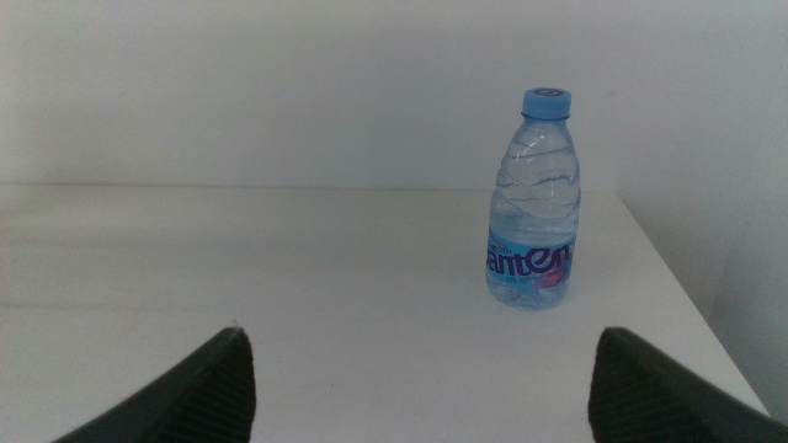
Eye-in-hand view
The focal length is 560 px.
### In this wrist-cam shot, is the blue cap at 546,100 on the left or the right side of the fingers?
The blue cap at 546,100? right.

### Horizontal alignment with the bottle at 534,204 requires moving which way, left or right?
Going by the photo, right.

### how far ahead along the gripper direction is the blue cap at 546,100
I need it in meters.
0.282 meters along the approach axis.

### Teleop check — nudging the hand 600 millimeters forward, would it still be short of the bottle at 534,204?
no

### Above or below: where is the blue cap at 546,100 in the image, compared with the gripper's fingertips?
In the image, the blue cap at 546,100 is above the gripper's fingertips.

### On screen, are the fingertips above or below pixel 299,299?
The fingertips appear below pixel 299,299 in the picture.

